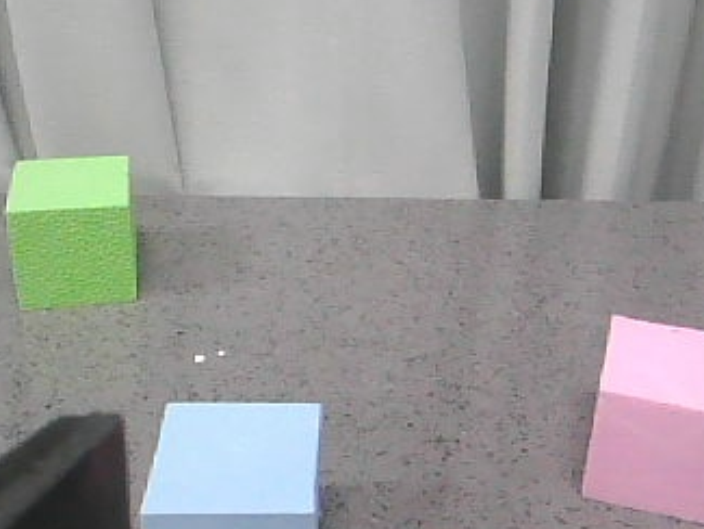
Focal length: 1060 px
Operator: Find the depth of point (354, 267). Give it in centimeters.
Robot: Approximately 63.0 cm
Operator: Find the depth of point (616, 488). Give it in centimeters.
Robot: Approximately 45.7 cm
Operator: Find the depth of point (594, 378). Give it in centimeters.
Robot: Approximately 53.9 cm
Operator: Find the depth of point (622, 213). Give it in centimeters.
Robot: Approximately 69.5 cm
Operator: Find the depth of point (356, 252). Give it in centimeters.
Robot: Approximately 64.5 cm
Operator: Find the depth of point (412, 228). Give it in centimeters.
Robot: Approximately 67.2 cm
